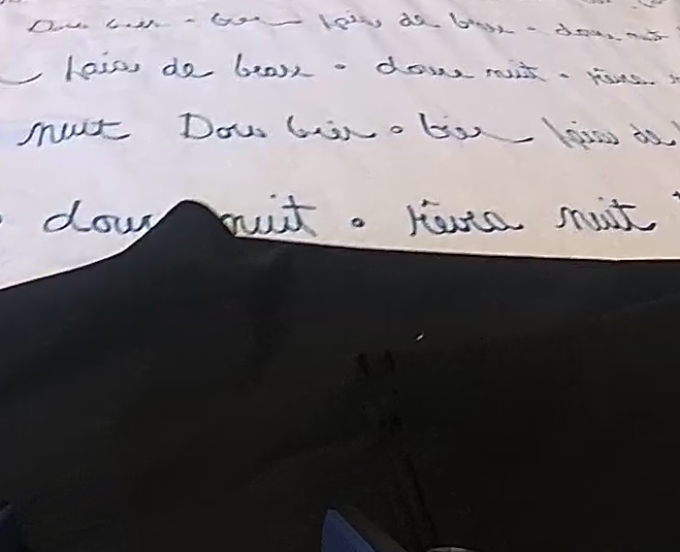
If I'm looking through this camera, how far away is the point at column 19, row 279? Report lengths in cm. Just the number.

23.1

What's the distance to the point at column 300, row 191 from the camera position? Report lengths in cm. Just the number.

28.3

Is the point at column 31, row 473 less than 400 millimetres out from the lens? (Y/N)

Y

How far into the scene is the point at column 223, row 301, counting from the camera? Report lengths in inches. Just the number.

8.5

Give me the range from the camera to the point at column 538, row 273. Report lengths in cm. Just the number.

24.9

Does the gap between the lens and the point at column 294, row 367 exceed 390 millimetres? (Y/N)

N

